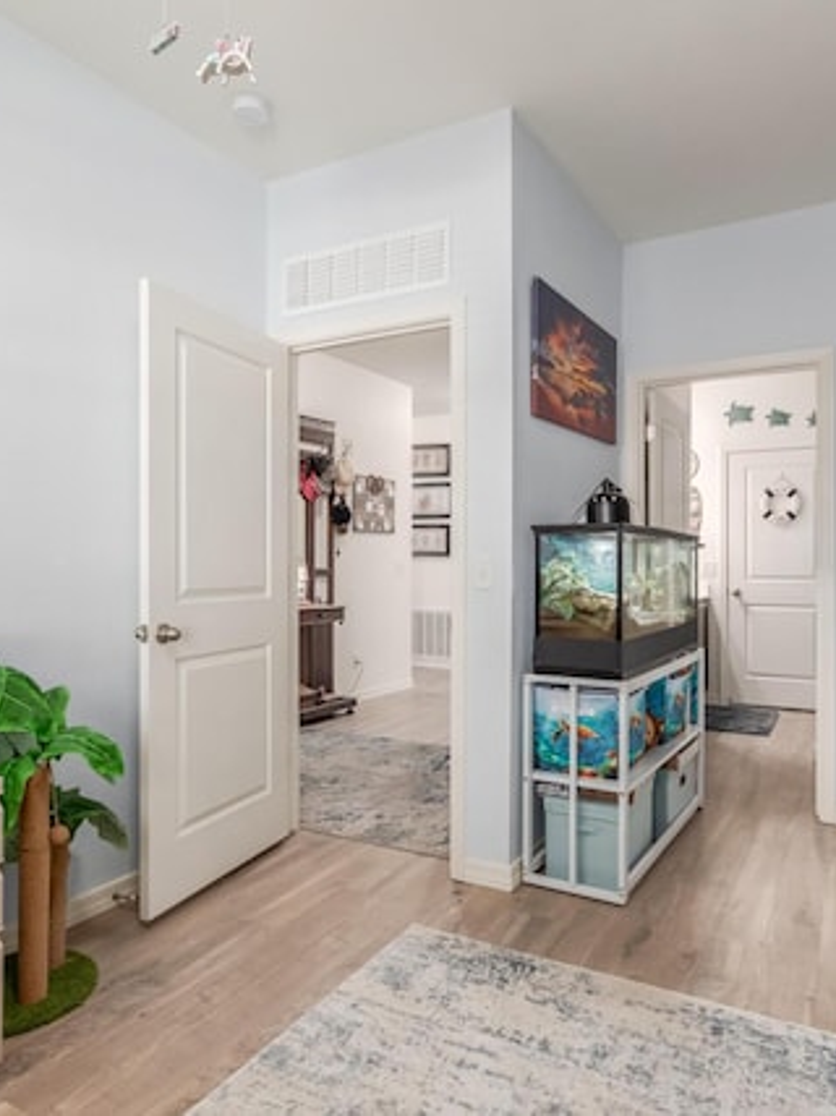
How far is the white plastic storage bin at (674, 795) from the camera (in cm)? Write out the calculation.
Edge pixels: (698, 743), (658, 837)
True span ≈ 41.8 cm
Span in the image = sqrt((698 - 658)^2 + (837 - 743)^2) = 102 px
Focal length ≈ 770 px
Distance from the camera = focal length * true span / span in the image = 770 * 41.8 / 102 = 315.5 cm
